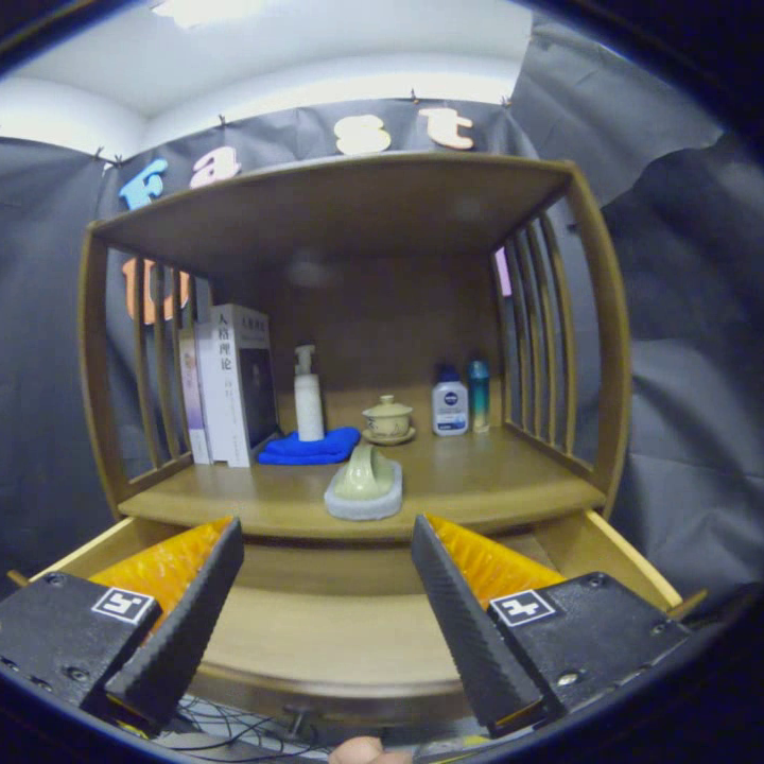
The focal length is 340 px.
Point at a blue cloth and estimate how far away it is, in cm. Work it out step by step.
Pixel: (287, 452)
Endpoints: (260, 453), (356, 443)
Size in the image = √((356 - 260)² + (453 - 443)²) = 97 px
Real size ≈ 14.5 cm
Distance = focal length · real size / size in the image = 340 · 14.5 / 97 = 50.8 cm
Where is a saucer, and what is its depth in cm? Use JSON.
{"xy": [366, 433], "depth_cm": 57.8}
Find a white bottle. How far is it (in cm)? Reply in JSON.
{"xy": [306, 380], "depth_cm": 57.6}
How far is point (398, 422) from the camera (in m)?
0.527
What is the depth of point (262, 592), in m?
0.318
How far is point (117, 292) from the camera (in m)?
1.003
